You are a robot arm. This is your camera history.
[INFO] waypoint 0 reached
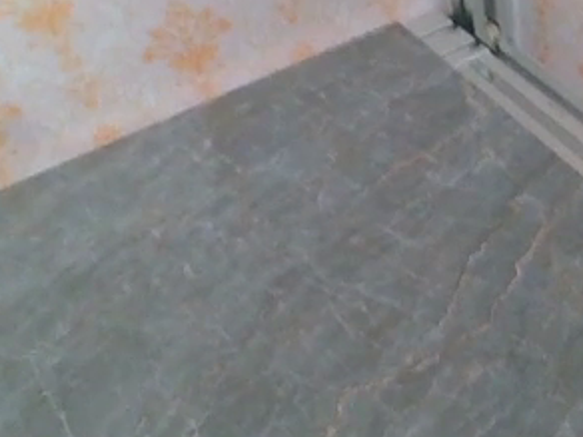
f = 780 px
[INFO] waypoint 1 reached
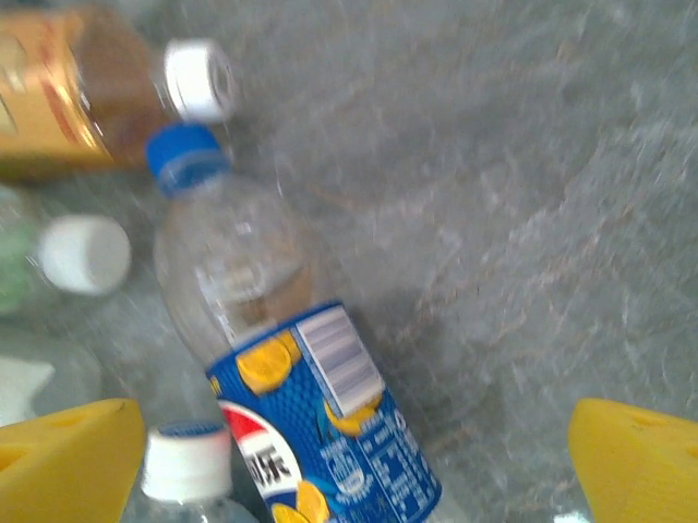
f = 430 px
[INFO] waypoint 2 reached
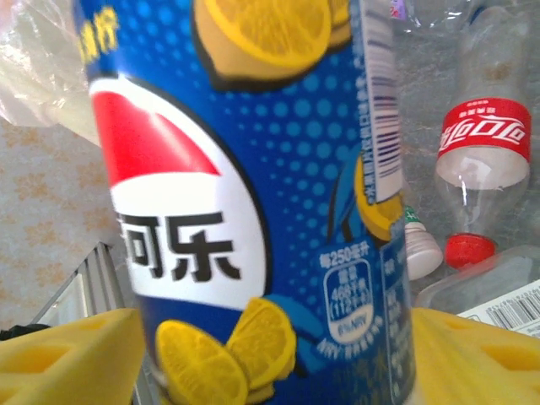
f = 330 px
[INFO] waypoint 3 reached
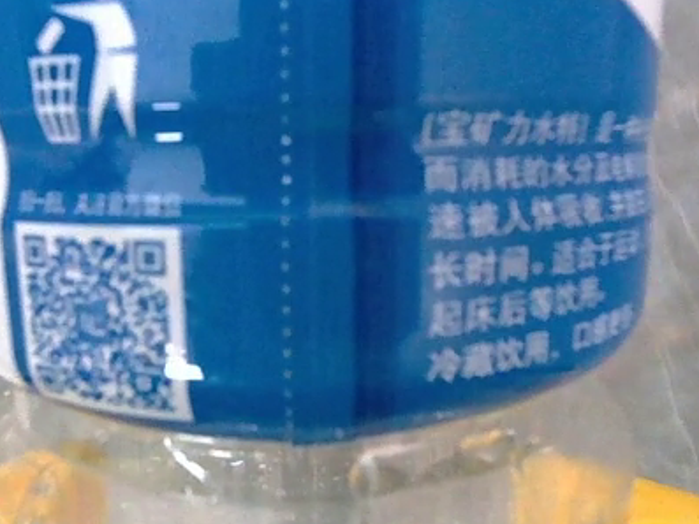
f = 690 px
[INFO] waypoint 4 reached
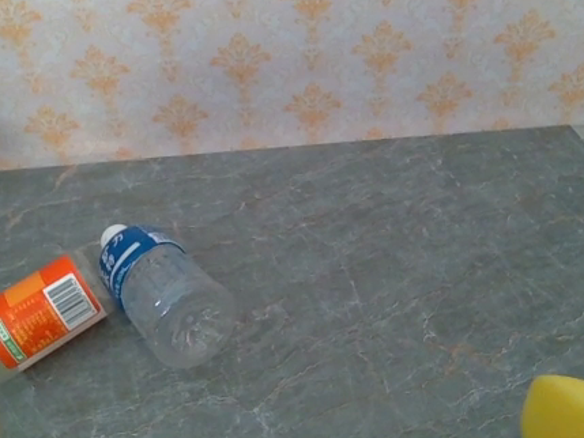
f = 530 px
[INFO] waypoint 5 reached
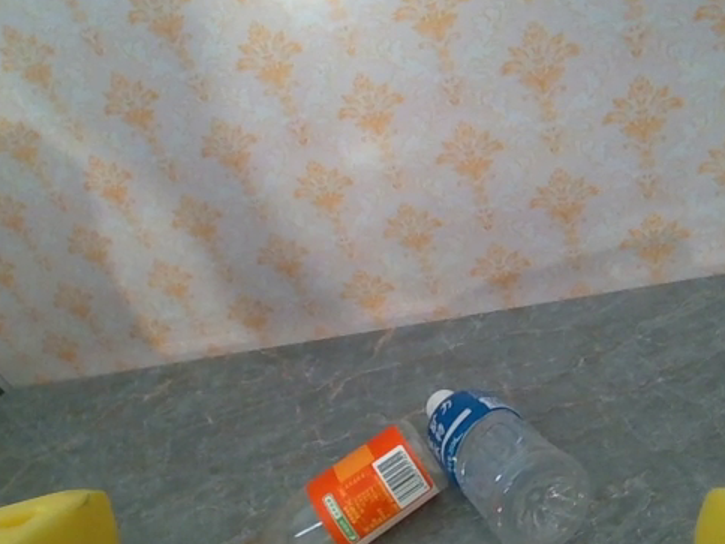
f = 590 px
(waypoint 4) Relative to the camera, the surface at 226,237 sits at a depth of 19.4 inches.
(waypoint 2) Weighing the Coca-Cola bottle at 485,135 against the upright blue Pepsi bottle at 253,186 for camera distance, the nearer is the upright blue Pepsi bottle.
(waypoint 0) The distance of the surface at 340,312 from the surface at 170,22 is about 9.3 inches.
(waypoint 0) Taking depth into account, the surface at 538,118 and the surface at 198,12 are 8.8 inches apart.
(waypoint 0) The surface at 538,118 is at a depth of 17.1 inches.
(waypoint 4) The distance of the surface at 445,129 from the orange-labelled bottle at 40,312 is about 18.0 inches.
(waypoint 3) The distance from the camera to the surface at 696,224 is 6.2 inches.
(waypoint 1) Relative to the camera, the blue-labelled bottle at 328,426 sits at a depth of 5.4 inches.
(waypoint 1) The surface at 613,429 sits 3.1 inches from the camera.
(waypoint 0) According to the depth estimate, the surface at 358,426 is 12.6 inches from the camera.
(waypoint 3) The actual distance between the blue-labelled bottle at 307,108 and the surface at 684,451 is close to 5.3 inches.
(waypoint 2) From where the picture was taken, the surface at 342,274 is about 2.5 inches away.
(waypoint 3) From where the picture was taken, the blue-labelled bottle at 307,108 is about 2.1 inches away.
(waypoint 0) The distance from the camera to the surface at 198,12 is 19.7 inches.
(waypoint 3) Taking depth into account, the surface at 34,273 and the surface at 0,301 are 0.2 inches apart.
